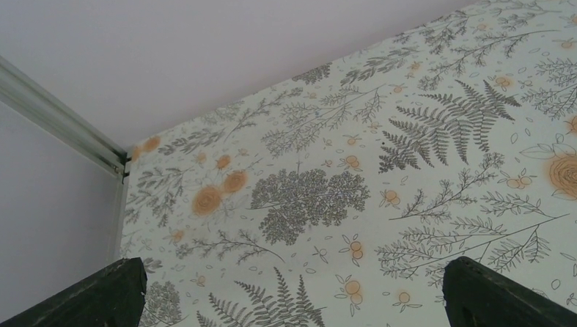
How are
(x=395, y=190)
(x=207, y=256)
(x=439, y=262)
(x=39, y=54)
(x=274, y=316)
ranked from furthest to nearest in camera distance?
1. (x=39, y=54)
2. (x=207, y=256)
3. (x=395, y=190)
4. (x=274, y=316)
5. (x=439, y=262)

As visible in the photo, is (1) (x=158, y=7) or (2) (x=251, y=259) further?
(1) (x=158, y=7)

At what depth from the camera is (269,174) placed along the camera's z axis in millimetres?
374

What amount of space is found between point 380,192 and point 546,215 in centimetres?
13.4

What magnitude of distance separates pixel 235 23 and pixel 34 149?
0.293m

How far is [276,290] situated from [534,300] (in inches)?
10.18

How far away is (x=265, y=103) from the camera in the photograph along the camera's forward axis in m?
0.442

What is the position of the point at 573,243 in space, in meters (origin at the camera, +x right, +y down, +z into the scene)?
(0.219, 0.062, 0.243)

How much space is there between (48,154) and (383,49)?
1.499ft

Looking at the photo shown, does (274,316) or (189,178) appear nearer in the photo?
(274,316)

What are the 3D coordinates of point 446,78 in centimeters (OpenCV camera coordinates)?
(18.2, -9.8, 36.3)

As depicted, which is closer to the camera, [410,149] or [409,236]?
[409,236]

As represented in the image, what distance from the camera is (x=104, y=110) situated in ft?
1.475

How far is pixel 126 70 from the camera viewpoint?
0.411 metres

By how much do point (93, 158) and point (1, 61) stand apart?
15.9cm

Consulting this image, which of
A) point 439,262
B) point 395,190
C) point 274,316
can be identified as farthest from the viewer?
point 395,190

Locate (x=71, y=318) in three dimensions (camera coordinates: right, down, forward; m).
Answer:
(-0.045, 0.032, 0.065)

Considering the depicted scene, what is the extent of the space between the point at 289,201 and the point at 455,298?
0.855ft

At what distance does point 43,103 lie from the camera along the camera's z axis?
40.4 centimetres

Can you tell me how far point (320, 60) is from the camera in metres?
0.452

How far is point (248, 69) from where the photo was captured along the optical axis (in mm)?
445

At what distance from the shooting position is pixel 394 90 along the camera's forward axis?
379 millimetres

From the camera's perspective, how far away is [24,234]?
338 mm
